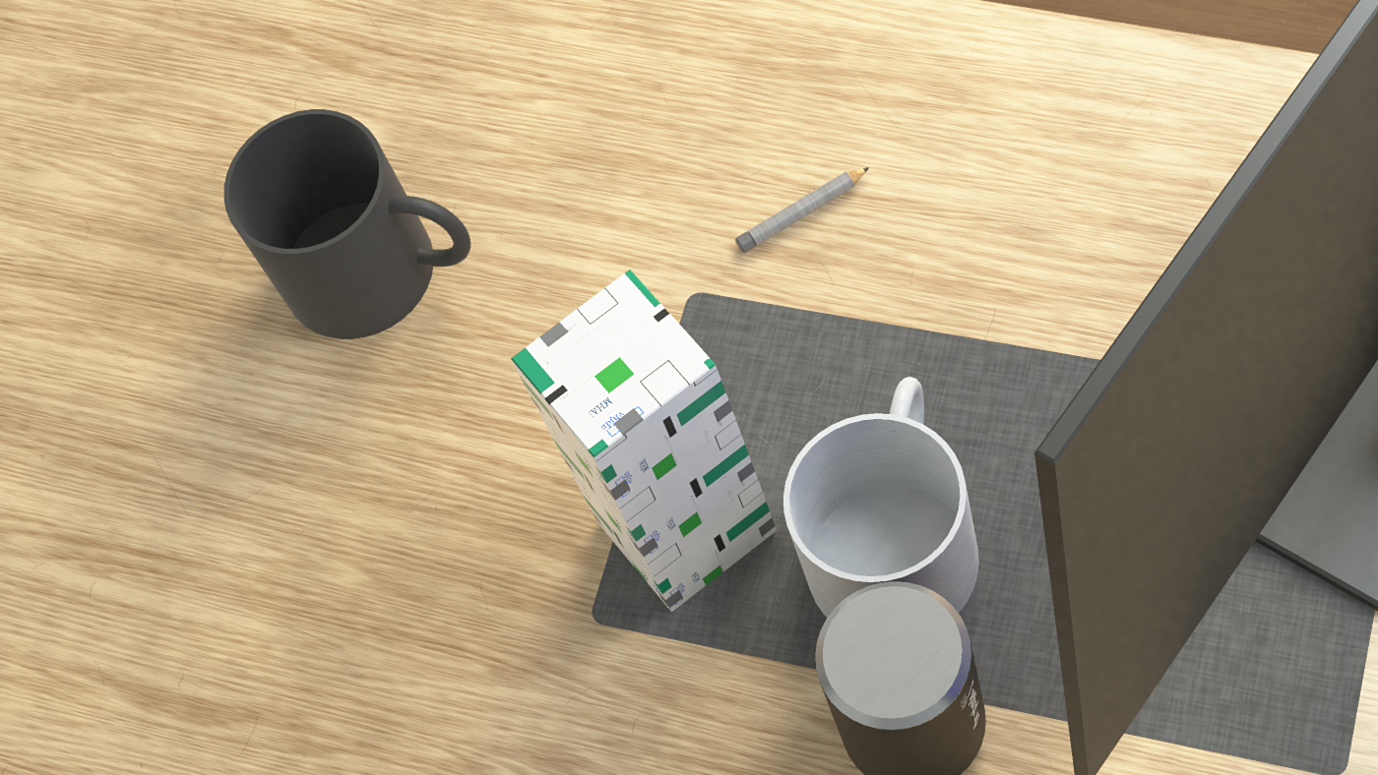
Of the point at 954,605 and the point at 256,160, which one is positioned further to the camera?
the point at 256,160

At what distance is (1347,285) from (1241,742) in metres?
0.289

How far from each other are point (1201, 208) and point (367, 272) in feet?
1.511

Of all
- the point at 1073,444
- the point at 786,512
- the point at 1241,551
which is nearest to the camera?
the point at 1073,444

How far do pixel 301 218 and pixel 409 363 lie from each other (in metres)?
0.115

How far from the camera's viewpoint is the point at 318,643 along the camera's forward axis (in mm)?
1366

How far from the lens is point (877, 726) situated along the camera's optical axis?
1180 mm

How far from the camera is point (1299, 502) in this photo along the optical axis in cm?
129.4

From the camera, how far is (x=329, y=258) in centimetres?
136.4

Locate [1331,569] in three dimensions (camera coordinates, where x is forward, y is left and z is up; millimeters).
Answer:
(1275, -325, -92)

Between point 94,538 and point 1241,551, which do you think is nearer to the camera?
point 1241,551

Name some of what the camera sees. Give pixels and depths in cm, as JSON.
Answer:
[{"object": "can", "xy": [902, 682], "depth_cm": 118.3}, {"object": "box", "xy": [648, 438], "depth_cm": 117.9}]

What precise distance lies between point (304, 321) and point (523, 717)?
0.276m

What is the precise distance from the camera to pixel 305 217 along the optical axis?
1472mm

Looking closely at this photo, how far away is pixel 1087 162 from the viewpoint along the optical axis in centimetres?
141.3

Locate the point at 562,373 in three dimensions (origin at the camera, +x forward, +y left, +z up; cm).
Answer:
(118.1, 5.9, 0.7)

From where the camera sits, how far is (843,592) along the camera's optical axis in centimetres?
125.4

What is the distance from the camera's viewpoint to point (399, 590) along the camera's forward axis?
1372mm
